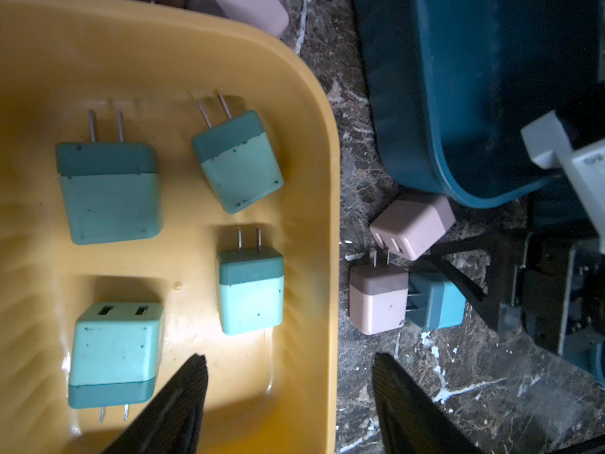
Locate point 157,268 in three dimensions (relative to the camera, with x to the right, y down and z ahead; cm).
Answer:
(-9.3, 2.5, 15.6)

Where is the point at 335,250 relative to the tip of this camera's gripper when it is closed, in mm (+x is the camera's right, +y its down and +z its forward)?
(22, -37, 36)

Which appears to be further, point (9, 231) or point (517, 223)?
point (517, 223)

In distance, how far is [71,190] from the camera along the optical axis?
0.115 metres

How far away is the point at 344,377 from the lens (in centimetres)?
22.5

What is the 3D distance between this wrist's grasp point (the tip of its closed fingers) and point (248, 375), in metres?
0.115

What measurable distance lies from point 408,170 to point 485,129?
12.9cm

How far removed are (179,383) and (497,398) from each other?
15.33 inches

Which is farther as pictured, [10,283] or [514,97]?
[514,97]

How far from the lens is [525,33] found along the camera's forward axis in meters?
0.225

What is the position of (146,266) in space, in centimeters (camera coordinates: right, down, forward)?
(-9.8, 2.3, 15.4)

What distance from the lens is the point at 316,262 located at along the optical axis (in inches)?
5.72

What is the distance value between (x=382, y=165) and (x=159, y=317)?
0.189 meters

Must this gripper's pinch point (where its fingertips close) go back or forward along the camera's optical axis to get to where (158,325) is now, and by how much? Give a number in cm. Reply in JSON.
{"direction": "forward", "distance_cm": 4.4}

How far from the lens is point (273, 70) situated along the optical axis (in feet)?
0.389

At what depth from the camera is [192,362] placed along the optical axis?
0.086 metres

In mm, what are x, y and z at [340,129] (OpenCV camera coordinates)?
(28, -69, 194)

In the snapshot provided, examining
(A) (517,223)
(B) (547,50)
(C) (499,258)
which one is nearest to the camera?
(C) (499,258)

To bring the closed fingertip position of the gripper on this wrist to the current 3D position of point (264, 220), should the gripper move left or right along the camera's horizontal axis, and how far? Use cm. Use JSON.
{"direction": "left", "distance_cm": 2.2}

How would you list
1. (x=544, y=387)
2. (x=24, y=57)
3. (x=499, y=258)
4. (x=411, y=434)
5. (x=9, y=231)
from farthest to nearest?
(x=544, y=387) > (x=499, y=258) > (x=9, y=231) > (x=24, y=57) > (x=411, y=434)

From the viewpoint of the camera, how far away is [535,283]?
0.517ft

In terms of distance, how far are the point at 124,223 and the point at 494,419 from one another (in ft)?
1.422

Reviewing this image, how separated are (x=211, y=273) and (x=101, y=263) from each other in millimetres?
64

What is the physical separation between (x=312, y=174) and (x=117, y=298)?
13.7cm

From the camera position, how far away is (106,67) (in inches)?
4.50

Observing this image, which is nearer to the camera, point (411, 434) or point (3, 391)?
point (411, 434)

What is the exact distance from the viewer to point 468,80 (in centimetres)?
23.5
